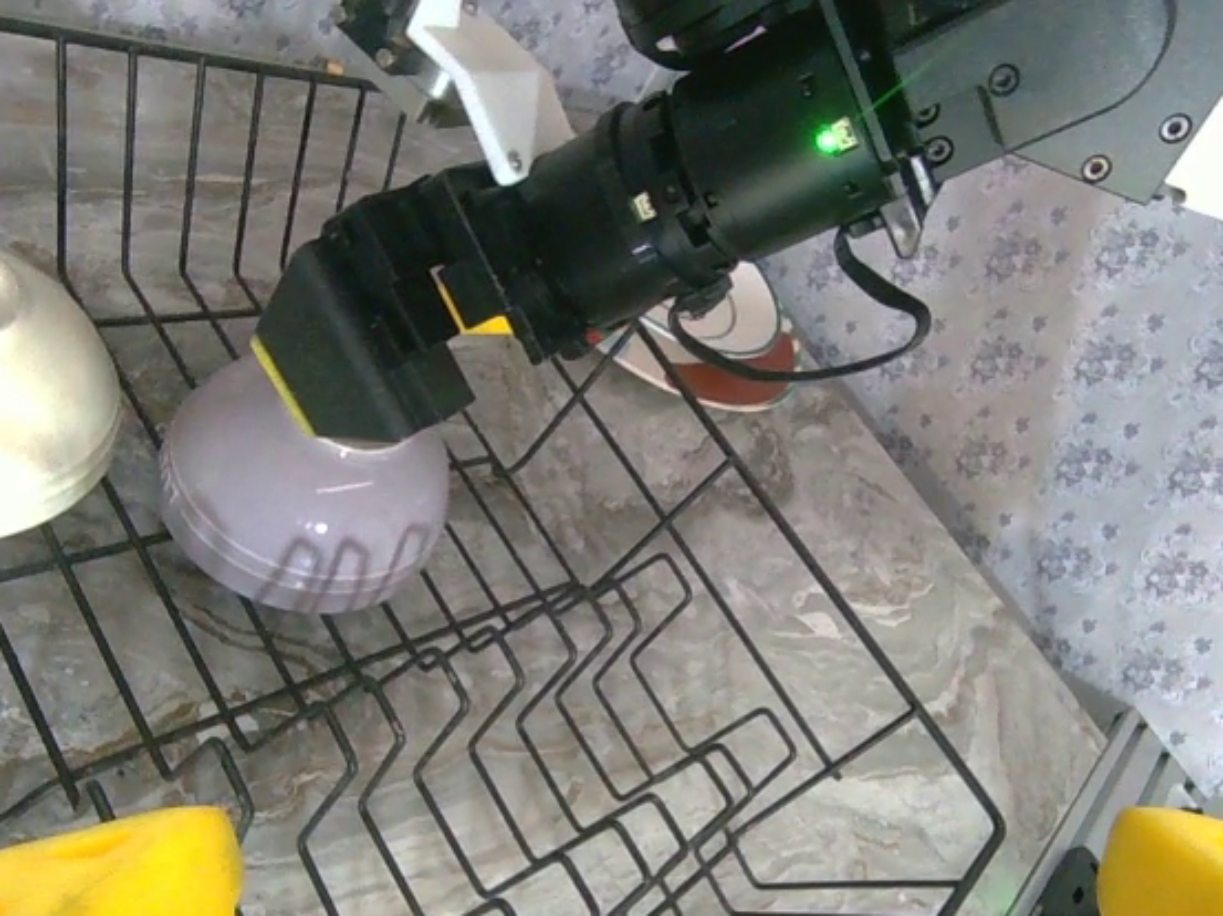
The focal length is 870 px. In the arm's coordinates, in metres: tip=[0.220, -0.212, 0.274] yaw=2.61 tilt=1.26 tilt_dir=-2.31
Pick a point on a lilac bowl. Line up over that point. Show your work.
Lilac bowl: at (317, 534)
Spot straight below the gripper: below the picture
Offset right in the picture ~ -0.034 m
Offset up in the picture ~ 0.177 m
Picture right, in the arm's axes = (cos(yaw), sin(yaw)) = (cos(2.61), sin(2.61)) = (-0.862, 0.507)
Picture up, in the arm's axes = (-sin(yaw), cos(yaw)) = (-0.507, -0.862)
Move = offset right * picture right + offset up * picture up = -0.034 * (-0.862, 0.507) + 0.177 * (-0.507, -0.862) = (-0.060, -0.170) m
Goal = tip + move = (0.220, -0.212) + (-0.060, -0.170) = (0.160, -0.382) m
Length of the move = sqrt((-0.060)**2 + (-0.170)**2) = 0.180 m
Lined up before the move (within 0.02 m)? 0.180 >= 0.02, so no
